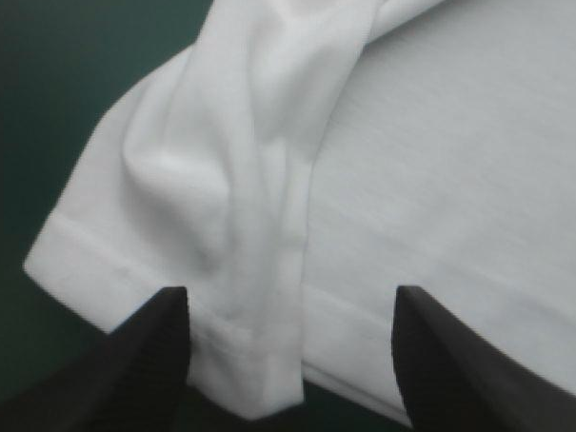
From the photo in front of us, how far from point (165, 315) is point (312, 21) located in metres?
0.098

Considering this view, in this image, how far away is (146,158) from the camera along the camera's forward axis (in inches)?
5.32

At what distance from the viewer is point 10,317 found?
6.01 inches

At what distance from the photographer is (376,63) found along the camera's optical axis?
0.156 m

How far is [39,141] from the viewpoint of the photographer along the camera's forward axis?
16.2 cm

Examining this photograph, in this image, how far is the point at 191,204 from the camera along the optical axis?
0.128 meters

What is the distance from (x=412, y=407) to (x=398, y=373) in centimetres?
1.0

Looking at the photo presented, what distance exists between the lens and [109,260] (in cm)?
14.5

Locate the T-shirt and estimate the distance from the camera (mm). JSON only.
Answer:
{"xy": [465, 162], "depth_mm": 149}

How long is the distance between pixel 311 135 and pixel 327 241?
3.4 centimetres

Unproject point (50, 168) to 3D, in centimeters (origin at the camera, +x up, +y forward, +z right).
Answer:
(1.6, 16.0, -8.0)

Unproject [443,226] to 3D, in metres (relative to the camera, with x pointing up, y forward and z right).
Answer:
(-0.003, 0.146, 0.048)

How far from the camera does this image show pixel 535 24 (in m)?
0.154

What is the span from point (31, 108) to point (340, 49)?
0.109 metres

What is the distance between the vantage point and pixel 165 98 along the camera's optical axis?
13.9 centimetres
